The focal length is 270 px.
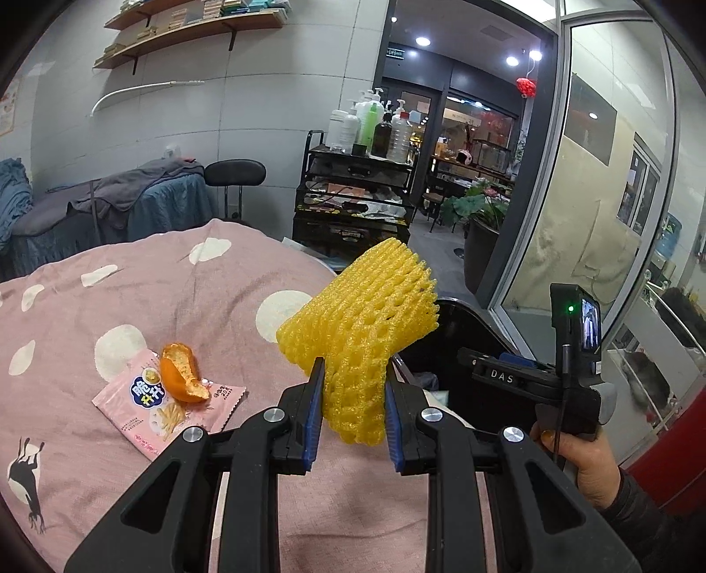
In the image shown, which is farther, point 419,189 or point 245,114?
point 419,189

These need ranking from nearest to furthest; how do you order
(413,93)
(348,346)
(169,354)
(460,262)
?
(348,346) < (169,354) < (460,262) < (413,93)

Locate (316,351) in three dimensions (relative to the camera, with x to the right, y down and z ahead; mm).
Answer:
(-17, 25, 120)

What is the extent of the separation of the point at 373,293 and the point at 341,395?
0.154 feet

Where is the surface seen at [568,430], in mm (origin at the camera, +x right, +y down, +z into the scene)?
(168, 106, 143)

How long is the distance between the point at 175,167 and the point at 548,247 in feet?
6.90

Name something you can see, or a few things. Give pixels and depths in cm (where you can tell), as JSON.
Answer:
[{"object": "yellow foam fruit net", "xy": [358, 331]}, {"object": "bed", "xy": [132, 287], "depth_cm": 25.8}]

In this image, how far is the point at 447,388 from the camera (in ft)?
1.67

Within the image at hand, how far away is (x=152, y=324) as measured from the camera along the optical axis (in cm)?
23.2

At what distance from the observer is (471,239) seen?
81.26 inches

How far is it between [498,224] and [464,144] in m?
2.71

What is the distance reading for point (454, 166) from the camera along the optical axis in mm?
3737

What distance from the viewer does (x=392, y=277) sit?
12.7 centimetres

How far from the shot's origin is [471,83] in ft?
10.09

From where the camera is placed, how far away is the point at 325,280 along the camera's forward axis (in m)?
0.34

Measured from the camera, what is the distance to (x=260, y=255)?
1.117 ft

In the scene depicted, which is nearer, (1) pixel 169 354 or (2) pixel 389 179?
(1) pixel 169 354

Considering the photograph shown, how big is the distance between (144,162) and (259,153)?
2.516ft
